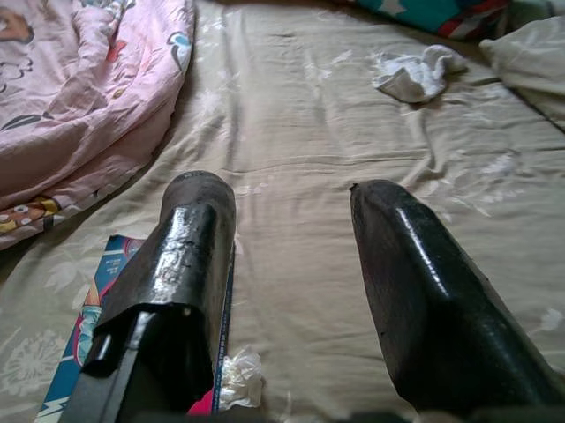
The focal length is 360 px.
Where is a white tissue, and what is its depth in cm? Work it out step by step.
Position in the image: (242, 378)
Endpoints: (240, 351), (240, 405)
Apparent size = 405 − 351 = 54 px
Actual size ≈ 4.6 cm
Depth = focal length × actual size ÷ apparent size = 360 × 4.6 ÷ 54 = 30.7 cm
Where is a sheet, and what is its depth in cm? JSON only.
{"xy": [281, 114], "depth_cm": 61.1}
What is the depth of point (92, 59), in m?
0.610
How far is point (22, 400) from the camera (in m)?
0.312
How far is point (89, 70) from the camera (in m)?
0.589
